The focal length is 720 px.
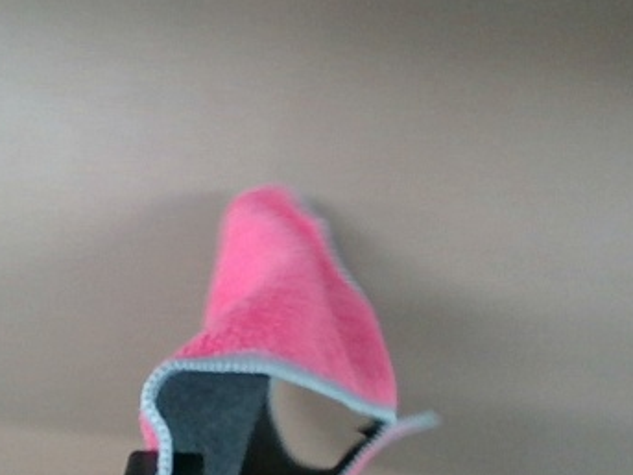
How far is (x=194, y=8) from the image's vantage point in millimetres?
426

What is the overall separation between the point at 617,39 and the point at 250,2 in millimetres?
216

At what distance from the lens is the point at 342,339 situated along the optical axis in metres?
0.22

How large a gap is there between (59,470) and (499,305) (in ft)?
0.94

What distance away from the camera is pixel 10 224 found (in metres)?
0.42

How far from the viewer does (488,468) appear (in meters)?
0.45

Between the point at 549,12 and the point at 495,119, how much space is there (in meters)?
0.07

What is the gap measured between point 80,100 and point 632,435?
38.6 cm

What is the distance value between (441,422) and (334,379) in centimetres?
28.9

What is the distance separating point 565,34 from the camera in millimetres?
440

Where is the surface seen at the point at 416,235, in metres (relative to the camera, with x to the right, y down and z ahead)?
(0.058, -0.001, 0.439)

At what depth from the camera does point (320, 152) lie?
0.43m

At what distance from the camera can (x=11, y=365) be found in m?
0.43

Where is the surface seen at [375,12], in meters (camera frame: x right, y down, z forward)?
(0.034, -0.134, 0.433)

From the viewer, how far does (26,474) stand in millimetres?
429

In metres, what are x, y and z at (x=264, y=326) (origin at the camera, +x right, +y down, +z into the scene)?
(-0.013, 0.021, 0.173)

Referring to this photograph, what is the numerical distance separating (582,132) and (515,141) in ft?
0.13

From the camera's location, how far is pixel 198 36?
0.43 meters
